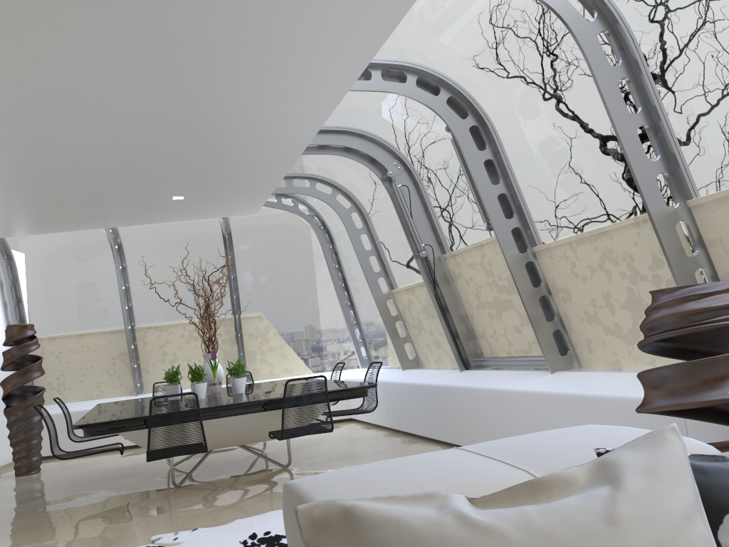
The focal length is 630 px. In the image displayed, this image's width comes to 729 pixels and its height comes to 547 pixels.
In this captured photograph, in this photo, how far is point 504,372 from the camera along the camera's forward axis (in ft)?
18.8

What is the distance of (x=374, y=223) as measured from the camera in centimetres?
787

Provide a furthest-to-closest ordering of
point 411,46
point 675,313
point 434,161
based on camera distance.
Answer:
point 434,161 → point 411,46 → point 675,313

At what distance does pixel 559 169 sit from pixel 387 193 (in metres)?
2.86

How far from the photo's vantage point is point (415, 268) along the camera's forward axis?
727cm

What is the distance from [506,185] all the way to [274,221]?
15.7 feet

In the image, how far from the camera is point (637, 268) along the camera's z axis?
4151mm

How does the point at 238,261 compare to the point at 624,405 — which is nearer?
the point at 624,405

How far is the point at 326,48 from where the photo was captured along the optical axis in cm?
378

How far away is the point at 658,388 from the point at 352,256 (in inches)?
253

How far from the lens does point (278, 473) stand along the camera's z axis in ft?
19.5

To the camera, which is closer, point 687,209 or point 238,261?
point 687,209

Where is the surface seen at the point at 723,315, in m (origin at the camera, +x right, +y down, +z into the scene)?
(1.47, 0.17, 2.58)

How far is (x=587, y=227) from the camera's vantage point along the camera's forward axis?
452 centimetres

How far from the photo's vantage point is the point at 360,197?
7811 mm

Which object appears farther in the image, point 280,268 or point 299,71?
point 280,268

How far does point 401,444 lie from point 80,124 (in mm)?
4428

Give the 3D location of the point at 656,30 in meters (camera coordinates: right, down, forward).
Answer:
(1.62, -1.34, 3.49)

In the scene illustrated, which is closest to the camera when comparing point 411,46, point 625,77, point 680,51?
point 680,51

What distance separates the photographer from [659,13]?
3435 mm

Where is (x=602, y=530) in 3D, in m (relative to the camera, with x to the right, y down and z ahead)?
(0.30, 0.33, 0.80)

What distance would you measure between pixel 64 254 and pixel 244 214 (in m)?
2.97

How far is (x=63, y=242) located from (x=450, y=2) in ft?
22.8
